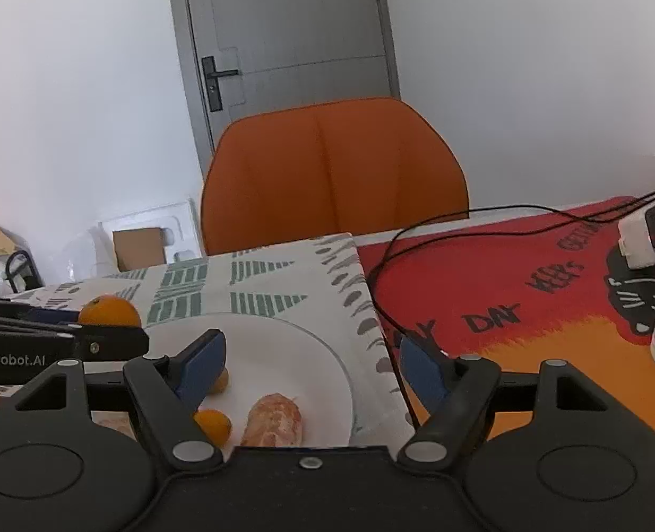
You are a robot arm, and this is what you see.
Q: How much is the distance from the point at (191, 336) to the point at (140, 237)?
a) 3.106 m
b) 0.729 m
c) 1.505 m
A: c
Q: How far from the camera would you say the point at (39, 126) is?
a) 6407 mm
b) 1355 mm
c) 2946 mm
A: b
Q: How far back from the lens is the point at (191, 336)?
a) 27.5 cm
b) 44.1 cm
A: a
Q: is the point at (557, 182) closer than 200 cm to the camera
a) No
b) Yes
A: b
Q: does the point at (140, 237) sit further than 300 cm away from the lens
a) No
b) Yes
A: a
